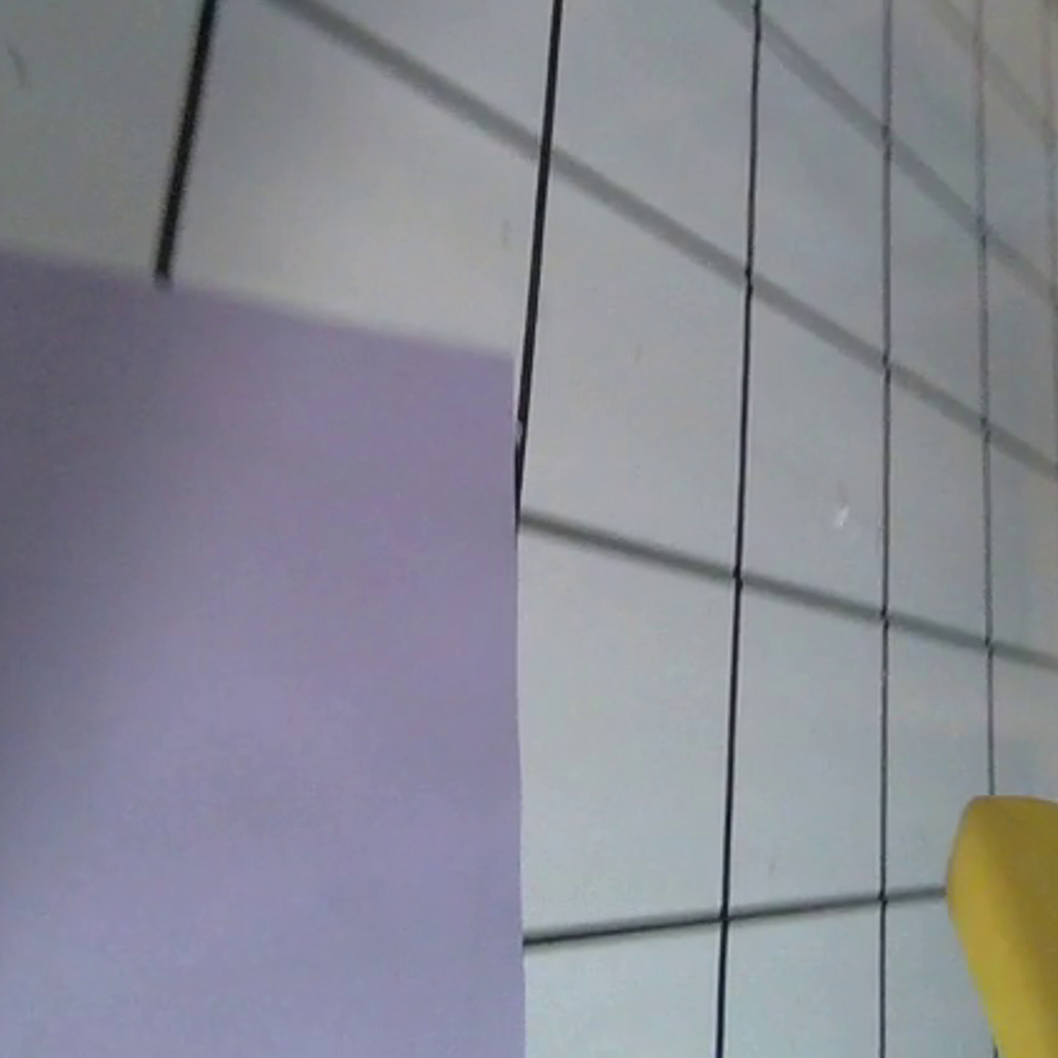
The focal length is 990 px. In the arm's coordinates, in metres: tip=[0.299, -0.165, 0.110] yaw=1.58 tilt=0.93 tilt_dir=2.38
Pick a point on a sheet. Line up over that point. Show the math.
Sheet: pixel (98, 676)
Spot straight below the gripper: (49, 750)
Offset right in the picture ≈ 0.008 m
Offset up in the picture ≈ 0.012 m
Picture right, in the arm's axes = (cos(yaw), sin(yaw)) = (cos(1.58), sin(1.58)) = (-0.009, 1.000)
Picture up, in the arm's axes = (-sin(yaw), cos(yaw)) = (-1.000, -0.009)
Move = offset right × picture right + offset up × picture up = 0.008 × (-0.009, 1.000) + 0.012 × (-1.000, -0.009) = (-0.012, 0.008) m
New position = tip + move = (0.299, -0.165) + (-0.012, 0.008) = (0.287, -0.157) m
Distance to move = √((-0.012)² + 0.008²) = 0.014 m
Lined up before moving (within 0.02 m)? 0.014 < 0.02, so yes
